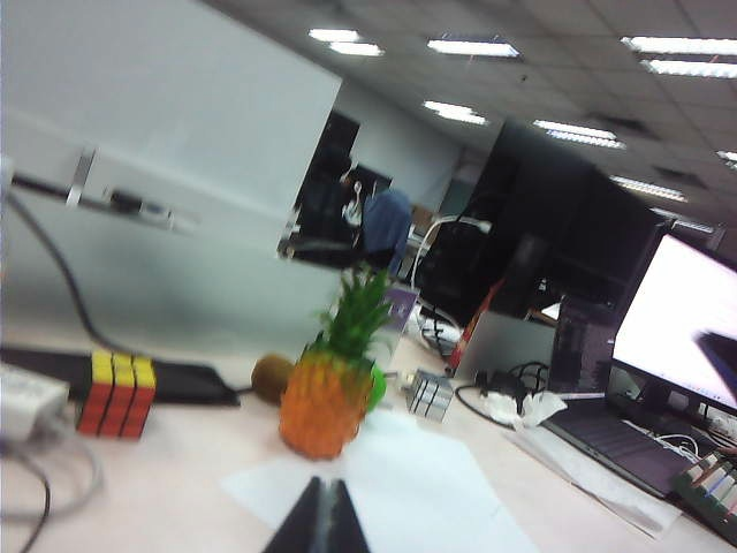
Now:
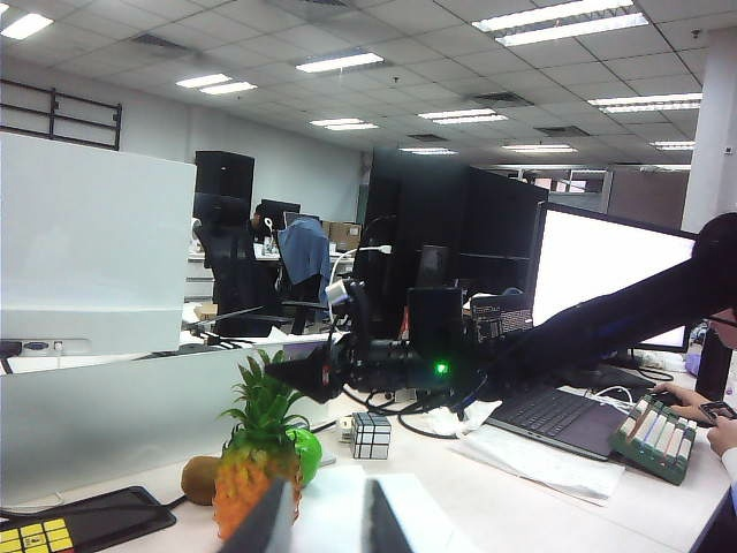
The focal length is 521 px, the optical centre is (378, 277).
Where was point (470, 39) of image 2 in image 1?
[614, 55]
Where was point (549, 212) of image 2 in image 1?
[666, 237]
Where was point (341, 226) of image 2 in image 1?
[423, 212]
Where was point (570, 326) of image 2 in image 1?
moved
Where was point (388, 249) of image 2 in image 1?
[487, 228]
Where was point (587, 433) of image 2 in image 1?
[646, 468]
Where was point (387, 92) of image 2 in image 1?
[511, 90]
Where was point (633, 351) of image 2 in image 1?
[707, 409]
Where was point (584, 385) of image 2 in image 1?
[647, 425]
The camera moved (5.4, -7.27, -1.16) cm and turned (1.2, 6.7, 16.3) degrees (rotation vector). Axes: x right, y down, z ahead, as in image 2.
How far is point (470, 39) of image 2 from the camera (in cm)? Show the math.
In image 1: (614, 55)
Lens distortion: small
With the camera's turn undone = (614, 55) rotated by (-1.2, -6.7, -16.3) degrees = (477, 29)
Shift in y = 29 - 39 = -10 px
Pixels from centre = 29 - 277 = -248 px
Depth = (focal length * move down - pixels from centre * move ahead) / shift = (521 * (-7.27) - (-248) * (-1.16)) / (-10) = (-3787.67 - 287.68) / (-10) = -4075.35 / (-10) = 407.5 cm
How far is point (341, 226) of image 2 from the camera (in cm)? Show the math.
In image 1: (423, 212)
Lens distortion: small
With the camera's turn undone = (423, 212) rotated by (-1.2, -6.7, -16.3) degrees = (344, 222)
Shift in y = 222 - 226 = -4 px, too small to triangulate
Estimated depth ~ 625.3 cm
